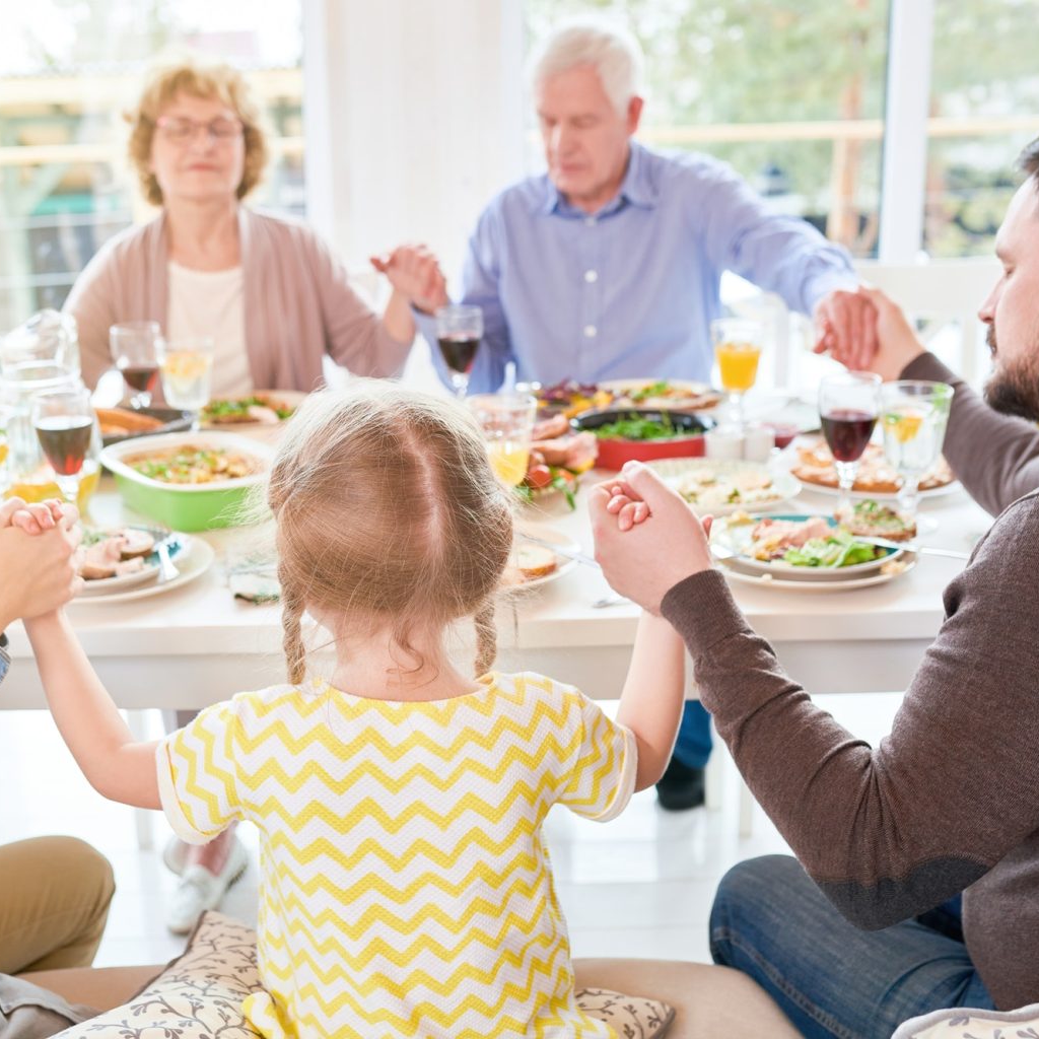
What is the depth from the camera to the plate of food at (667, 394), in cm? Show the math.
Edge pixels: (600, 390), (722, 394)
Actual size parallel to the image plane ≈ 20.2 cm
Apparent size = √((722 - 600)² + (394 - 390)²) = 122 px
Focal length ≈ 1380 px
Distance = focal length · actual size / apparent size = 1380 · 20.2 / 122 = 228.5 cm
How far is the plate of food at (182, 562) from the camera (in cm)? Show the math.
Edge pixels: (79, 603), (199, 537)
Actual size parallel to the image plane ≈ 15.7 cm
Apparent size = √((199 - 79)² + (603 - 537)²) = 137 px
Distance = focal length · actual size / apparent size = 1380 · 15.7 / 137 = 158.1 cm
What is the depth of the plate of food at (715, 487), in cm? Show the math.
Edge pixels: (659, 476), (801, 484)
Actual size parallel to the image plane ≈ 18.5 cm
Apparent size = √((801 - 659)² + (484 - 476)²) = 142 px
Distance = focal length · actual size / apparent size = 1380 · 18.5 / 142 = 179.8 cm
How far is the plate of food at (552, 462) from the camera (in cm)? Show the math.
Edge pixels: (554, 415), (529, 505)
Actual size parallel to the image plane ≈ 12.7 cm
Apparent size = √((554 - 529)² + (505 - 415)²) = 93 px
Distance = focal length · actual size / apparent size = 1380 · 12.7 / 93 = 188.5 cm
